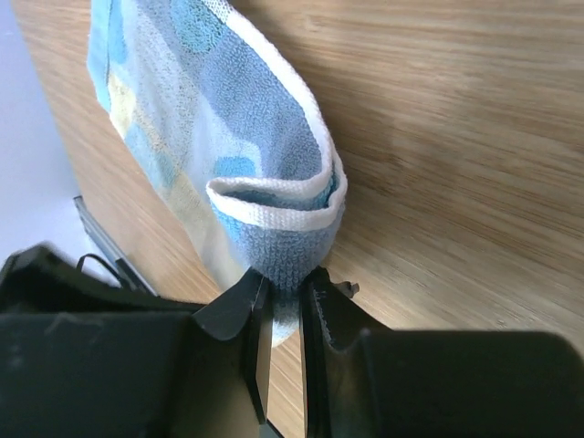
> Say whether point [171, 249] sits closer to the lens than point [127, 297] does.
No
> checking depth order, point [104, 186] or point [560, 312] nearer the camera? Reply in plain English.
For point [104, 186] versus point [560, 312], closer to the camera is point [560, 312].
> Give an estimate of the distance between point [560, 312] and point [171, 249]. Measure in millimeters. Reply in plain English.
The actual distance between point [560, 312] and point [171, 249] is close to 312mm.
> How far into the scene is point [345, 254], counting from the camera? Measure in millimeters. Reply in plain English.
Seen from the camera, point [345, 254] lies at a depth of 157mm.
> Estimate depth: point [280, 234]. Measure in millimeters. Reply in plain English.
The distance from the camera to point [280, 234] comes out to 108mm.
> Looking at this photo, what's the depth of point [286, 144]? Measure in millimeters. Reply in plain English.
Point [286, 144] appears at a camera distance of 135mm.
